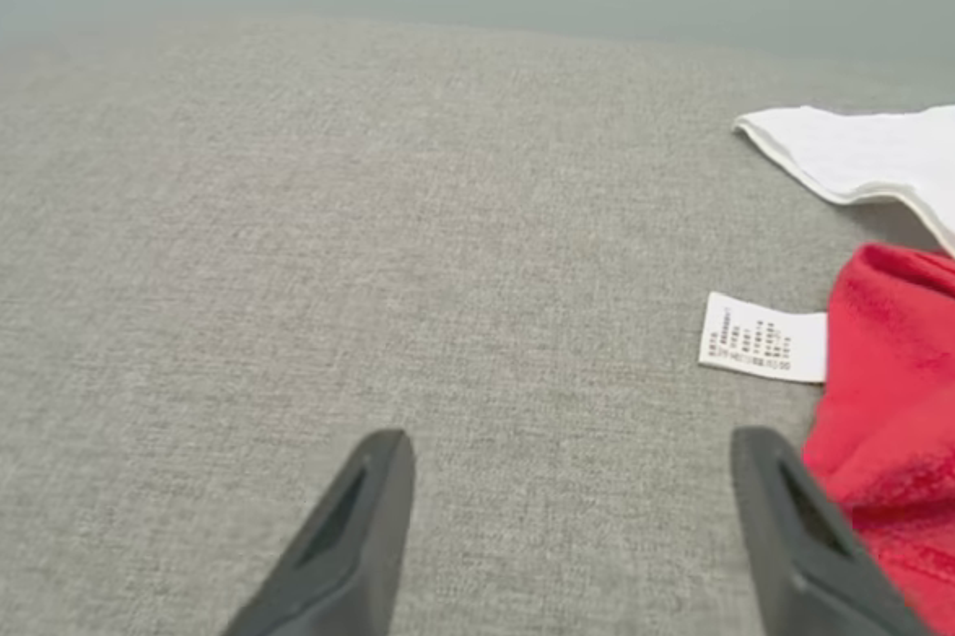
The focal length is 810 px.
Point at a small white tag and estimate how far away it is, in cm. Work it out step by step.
Pixel: (762, 340)
Edge pixels: (702, 327), (825, 351)
Span in the image = √((825 - 702)² + (351 - 327)²) = 125 px
True span ≈ 3.1 cm
Distance = focal length × true span / span in the image = 810 × 3.1 / 125 = 20.1 cm
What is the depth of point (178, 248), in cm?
22.6
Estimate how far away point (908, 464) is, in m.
0.159
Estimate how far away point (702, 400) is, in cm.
18.9
